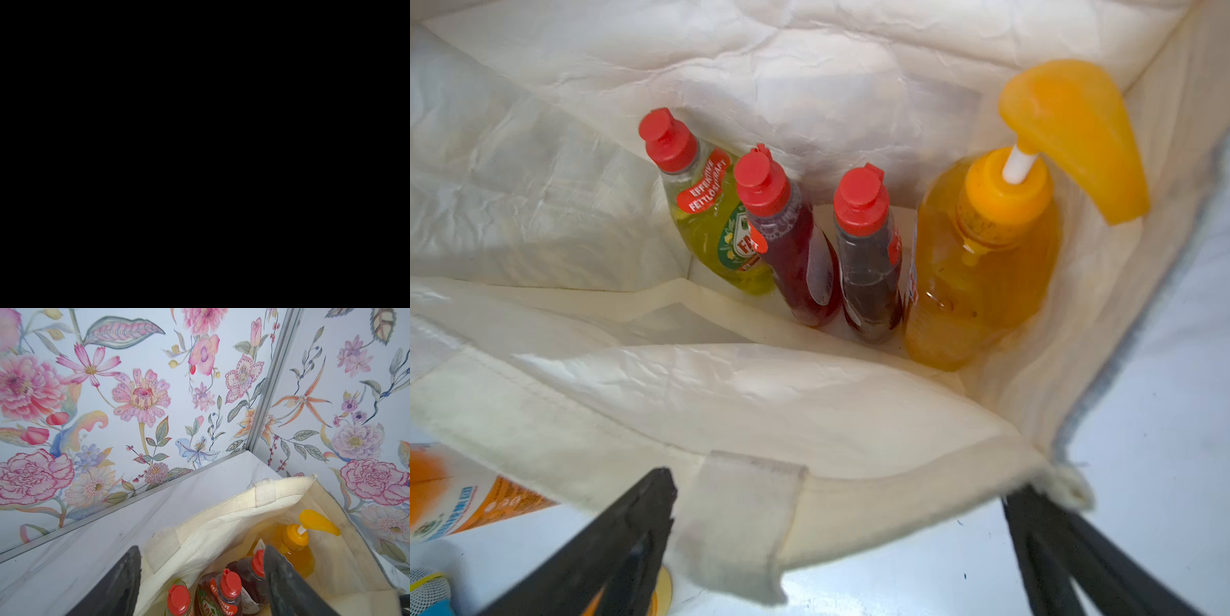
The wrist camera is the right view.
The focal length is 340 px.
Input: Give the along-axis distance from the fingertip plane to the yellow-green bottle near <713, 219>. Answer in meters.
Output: 0.191 meters more.
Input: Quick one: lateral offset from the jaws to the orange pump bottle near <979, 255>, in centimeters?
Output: That's 6.8 centimeters to the right.
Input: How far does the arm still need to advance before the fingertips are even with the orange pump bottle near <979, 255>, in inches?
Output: Still 3.8 inches.
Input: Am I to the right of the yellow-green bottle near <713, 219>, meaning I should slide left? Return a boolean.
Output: true
